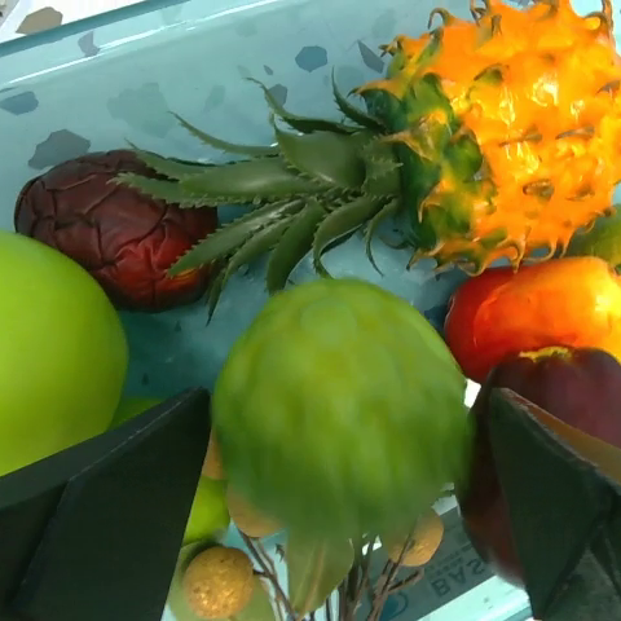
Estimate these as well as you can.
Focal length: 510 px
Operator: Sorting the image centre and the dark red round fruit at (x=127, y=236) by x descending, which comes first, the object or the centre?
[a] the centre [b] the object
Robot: [a] the centre
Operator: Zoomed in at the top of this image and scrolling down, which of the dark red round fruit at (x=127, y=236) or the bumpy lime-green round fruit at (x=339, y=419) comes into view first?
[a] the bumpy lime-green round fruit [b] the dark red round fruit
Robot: [b] the dark red round fruit
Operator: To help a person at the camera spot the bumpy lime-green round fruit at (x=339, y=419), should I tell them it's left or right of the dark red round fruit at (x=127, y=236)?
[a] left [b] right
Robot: [b] right
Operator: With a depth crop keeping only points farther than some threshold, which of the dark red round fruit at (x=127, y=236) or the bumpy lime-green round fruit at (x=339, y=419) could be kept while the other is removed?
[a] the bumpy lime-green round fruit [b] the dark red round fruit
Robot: [b] the dark red round fruit
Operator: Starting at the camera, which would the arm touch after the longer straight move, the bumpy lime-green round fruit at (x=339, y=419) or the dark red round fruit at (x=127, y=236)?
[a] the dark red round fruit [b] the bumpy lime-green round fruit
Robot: [a] the dark red round fruit
